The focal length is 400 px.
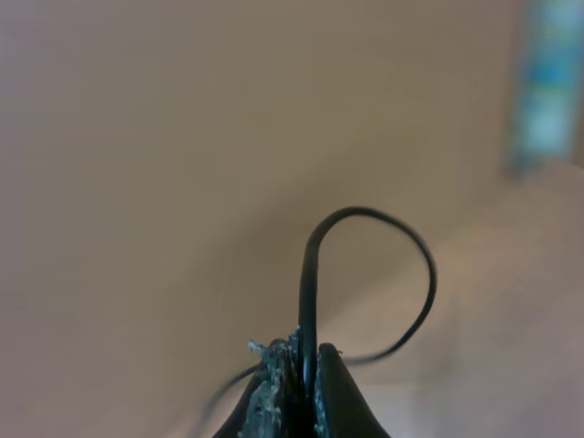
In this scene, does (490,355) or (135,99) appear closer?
(135,99)

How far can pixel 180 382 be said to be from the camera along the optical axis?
350 mm

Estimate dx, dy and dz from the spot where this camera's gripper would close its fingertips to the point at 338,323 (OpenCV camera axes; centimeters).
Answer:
(4.0, 6.4, 27.9)

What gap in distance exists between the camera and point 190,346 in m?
0.334

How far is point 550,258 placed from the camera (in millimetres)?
346

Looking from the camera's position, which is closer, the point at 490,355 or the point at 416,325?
the point at 490,355

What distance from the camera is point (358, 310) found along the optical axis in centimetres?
37.6

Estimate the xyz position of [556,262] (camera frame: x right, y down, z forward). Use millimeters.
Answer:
(239, 39, 342)

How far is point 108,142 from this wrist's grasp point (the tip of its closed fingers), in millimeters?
183

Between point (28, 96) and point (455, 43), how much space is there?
0.983ft

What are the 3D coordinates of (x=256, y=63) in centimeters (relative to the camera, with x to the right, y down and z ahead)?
(-2.2, -9.5, 24.2)

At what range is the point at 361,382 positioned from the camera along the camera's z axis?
33.3cm

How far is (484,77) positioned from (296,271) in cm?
24.7

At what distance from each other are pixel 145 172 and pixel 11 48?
86mm

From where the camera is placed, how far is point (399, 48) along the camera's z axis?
0.290 meters

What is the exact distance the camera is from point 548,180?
0.399 m

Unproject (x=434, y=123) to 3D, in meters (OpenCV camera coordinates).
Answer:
(0.130, -0.087, 0.351)

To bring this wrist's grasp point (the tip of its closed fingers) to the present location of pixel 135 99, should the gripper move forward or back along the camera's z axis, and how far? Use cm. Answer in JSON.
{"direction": "forward", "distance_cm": 12.4}

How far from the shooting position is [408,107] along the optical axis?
12.80 inches

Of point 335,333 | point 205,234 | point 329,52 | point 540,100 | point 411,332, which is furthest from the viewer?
point 540,100

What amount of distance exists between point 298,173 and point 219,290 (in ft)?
0.370

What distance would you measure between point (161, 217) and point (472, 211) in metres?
0.311

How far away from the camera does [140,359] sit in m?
0.315

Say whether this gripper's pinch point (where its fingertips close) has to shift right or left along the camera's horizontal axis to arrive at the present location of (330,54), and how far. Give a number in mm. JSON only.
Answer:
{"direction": "right", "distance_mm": 21}

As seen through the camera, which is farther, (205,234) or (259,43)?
(205,234)

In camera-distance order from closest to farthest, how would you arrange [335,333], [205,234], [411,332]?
[205,234] → [411,332] → [335,333]

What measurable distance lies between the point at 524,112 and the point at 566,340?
0.783ft
